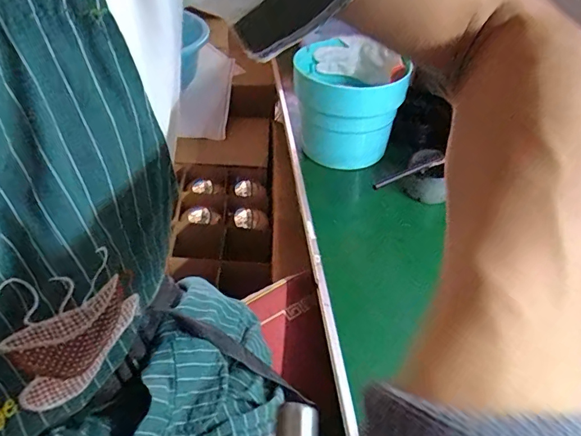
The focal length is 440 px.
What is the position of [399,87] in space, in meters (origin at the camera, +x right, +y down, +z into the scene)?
(0.173, -0.207, 0.705)

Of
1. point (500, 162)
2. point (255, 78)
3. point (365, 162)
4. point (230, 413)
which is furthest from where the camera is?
point (255, 78)

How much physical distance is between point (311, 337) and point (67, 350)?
1.307 feet

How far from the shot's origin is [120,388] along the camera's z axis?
0.327 metres

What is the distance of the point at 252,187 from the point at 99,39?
95.3 cm

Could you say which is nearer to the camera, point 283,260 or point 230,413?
point 230,413

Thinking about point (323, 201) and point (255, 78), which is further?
point (255, 78)

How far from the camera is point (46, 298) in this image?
8.43 inches

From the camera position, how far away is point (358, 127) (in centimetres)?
74.0

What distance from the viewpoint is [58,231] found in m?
0.194

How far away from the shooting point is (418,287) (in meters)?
0.762

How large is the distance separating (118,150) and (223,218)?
32.75 inches

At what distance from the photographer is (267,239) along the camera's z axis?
39.74 inches

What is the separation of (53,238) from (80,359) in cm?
8.3

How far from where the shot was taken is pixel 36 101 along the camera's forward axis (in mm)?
167

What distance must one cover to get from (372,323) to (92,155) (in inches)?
28.75

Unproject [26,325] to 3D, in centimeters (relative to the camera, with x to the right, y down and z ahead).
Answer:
(-13.1, 5.3, 22.1)

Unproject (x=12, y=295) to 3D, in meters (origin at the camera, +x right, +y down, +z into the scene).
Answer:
(-0.132, 0.037, 0.211)

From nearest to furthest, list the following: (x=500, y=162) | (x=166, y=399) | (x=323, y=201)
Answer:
(x=500, y=162), (x=166, y=399), (x=323, y=201)

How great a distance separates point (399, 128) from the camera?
785mm

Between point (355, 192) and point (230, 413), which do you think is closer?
point (230, 413)

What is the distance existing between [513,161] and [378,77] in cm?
66.6

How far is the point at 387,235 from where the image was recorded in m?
0.792
